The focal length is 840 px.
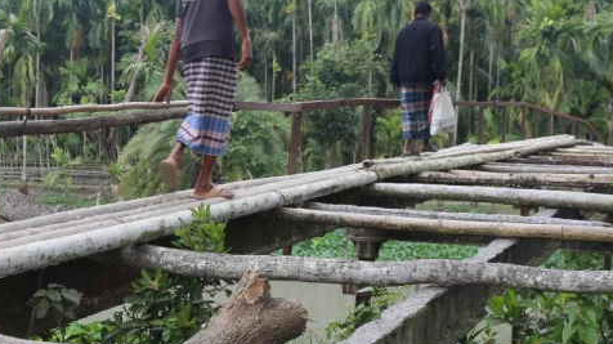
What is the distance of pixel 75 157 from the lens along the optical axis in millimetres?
26196

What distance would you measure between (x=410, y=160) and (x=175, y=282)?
8.88 feet

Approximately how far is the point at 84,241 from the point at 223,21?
1.35m

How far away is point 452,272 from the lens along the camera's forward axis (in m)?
2.25

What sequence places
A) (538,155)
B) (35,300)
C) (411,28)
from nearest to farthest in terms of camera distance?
1. (35,300)
2. (411,28)
3. (538,155)

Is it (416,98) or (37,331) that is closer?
(37,331)

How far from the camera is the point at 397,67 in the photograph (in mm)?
5744

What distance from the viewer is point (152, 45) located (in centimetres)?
2076

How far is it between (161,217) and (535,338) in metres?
1.17

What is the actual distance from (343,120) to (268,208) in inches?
677

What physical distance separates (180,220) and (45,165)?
2565 cm

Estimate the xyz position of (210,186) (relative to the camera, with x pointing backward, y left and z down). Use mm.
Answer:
(-3332, 379, 56)

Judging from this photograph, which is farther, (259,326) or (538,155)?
(538,155)

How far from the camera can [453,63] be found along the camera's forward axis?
2672 cm

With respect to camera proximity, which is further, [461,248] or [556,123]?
[556,123]

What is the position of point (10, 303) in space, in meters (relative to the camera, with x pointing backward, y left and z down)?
(-2.23, 0.78, 0.34)

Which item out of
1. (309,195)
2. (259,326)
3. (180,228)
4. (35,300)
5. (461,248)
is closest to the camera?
(259,326)

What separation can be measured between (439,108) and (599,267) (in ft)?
7.86

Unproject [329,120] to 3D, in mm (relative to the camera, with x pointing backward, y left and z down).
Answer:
(-20317, -543, -1242)

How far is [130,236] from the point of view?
244 cm

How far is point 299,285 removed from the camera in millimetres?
15258

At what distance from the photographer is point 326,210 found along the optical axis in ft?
11.3

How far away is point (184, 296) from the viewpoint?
2.43m
